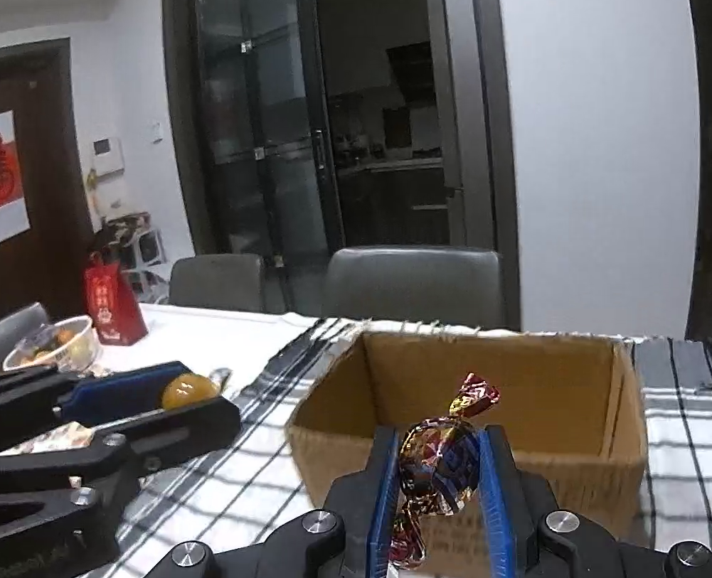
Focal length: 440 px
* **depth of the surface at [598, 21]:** 98 cm
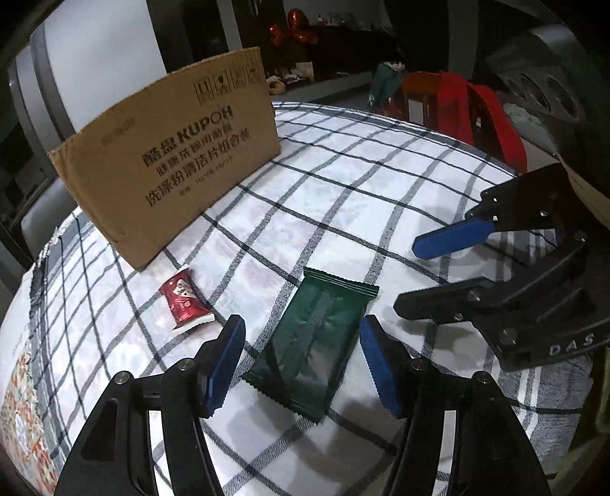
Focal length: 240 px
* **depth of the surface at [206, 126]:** 19 cm
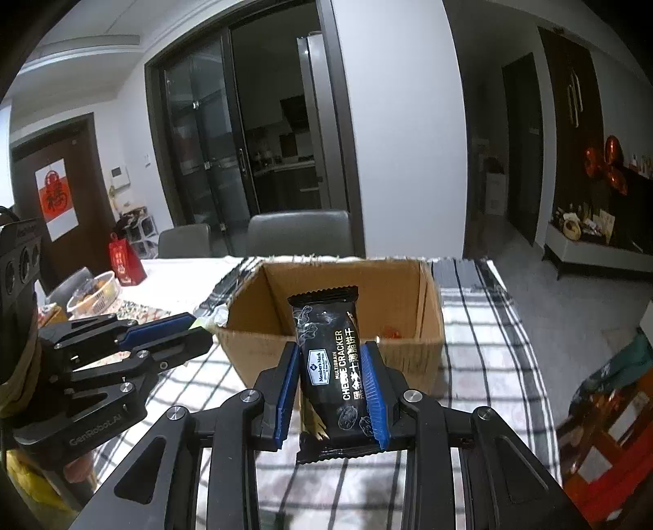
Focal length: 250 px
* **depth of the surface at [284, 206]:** 363 cm
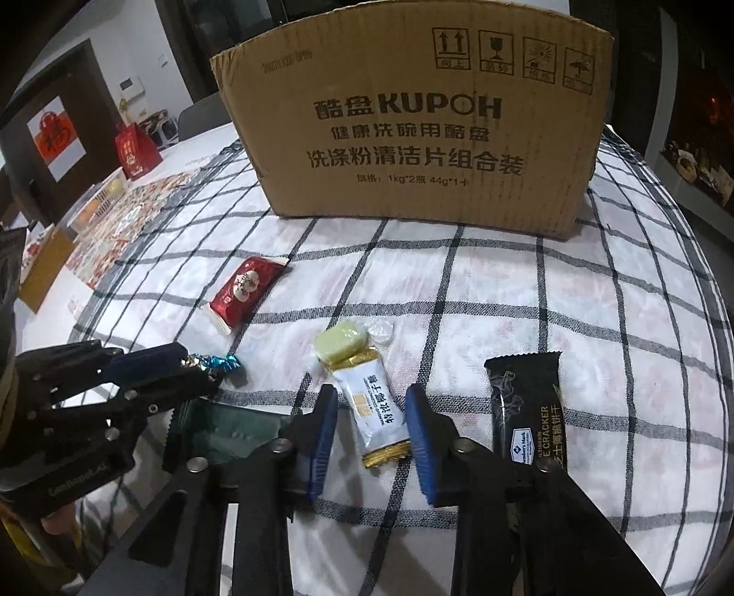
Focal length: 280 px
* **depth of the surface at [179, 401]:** 12 cm
